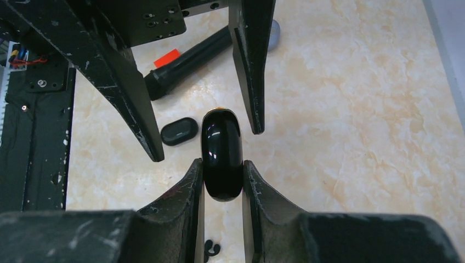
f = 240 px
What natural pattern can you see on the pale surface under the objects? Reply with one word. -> Woodgrain
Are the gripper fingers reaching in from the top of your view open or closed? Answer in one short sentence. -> The gripper fingers at the top are open.
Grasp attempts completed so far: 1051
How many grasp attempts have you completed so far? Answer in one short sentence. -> I have completed 1051 grasp attempts so far.
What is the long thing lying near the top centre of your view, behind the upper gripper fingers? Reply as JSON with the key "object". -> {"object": "long black cylinder"}
What's the actual width across the object @ (222, 148)? (in inches) -> Looks like 0.9in.
